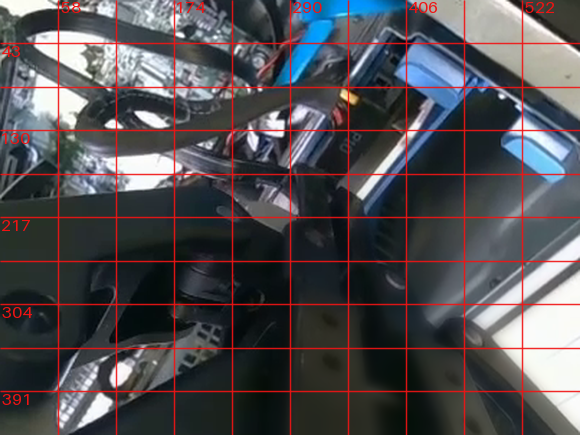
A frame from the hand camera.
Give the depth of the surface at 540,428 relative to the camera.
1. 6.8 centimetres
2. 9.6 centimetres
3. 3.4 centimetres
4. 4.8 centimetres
2
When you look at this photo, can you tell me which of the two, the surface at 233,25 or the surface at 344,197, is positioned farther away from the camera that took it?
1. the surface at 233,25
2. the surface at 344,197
1
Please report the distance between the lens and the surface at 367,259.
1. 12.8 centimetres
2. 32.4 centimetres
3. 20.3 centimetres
1
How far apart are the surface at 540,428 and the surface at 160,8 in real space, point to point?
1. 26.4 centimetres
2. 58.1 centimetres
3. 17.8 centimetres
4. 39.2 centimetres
1
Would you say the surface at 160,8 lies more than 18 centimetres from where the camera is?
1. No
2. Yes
2
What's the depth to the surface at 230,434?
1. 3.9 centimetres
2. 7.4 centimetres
2
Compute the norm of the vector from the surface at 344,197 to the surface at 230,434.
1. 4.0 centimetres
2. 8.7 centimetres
2
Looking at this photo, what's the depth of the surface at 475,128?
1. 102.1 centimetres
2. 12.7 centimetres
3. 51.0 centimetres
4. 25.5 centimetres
4
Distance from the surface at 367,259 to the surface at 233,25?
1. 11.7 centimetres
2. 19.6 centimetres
2
